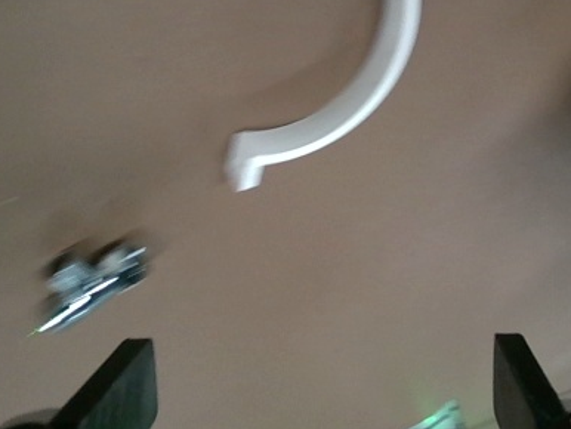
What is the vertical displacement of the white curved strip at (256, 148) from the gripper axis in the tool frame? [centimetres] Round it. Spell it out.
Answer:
Up by four centimetres
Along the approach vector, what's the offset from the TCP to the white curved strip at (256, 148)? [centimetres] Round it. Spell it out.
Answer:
Seventeen centimetres
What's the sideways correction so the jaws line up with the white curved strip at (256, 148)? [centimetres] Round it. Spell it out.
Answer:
Left by five centimetres
